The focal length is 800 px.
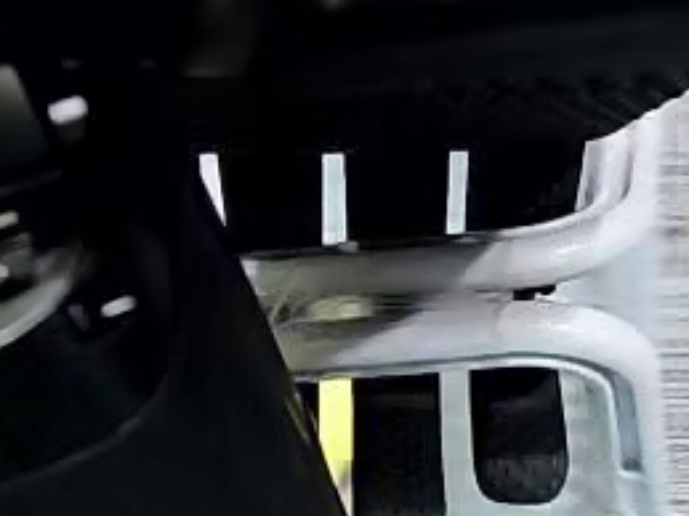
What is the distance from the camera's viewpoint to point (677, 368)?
26.55 inches

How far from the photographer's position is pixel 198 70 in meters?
0.058

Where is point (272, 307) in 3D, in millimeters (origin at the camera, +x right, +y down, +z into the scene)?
(-10, 7, 107)

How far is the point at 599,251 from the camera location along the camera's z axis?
4.23 inches

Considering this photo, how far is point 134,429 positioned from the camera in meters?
0.057

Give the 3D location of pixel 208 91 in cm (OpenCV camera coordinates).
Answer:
(-1.0, -1.2, 6.1)

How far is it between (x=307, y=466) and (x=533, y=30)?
0.040 m

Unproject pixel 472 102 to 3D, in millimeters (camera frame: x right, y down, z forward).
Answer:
(11, -13, 74)

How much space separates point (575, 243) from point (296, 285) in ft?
0.121

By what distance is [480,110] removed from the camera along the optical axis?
2.96 inches

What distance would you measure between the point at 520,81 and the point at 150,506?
44mm

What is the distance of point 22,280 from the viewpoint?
53 millimetres

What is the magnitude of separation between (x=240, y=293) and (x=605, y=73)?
3.2cm

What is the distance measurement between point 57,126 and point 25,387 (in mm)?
18

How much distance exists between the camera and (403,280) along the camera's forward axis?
10.7 centimetres

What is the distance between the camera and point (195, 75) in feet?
0.191

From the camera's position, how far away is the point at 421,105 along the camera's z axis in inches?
2.89
